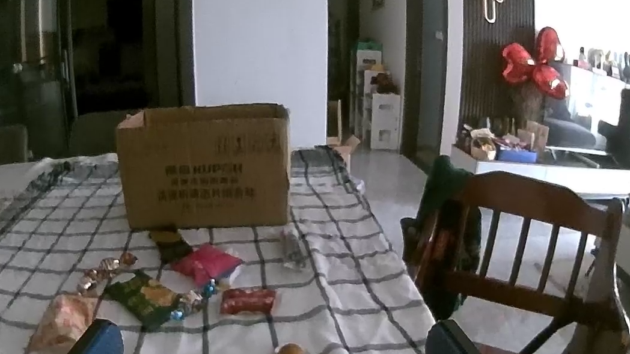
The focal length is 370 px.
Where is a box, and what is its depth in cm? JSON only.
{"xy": [206, 164], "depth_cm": 46.8}
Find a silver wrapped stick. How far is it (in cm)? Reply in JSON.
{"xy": [293, 249], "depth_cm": 43.1}
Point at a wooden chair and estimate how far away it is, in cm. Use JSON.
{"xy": [534, 196], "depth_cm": 48.8}
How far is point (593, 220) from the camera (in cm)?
43.6
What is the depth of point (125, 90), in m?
1.732
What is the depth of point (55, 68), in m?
1.593
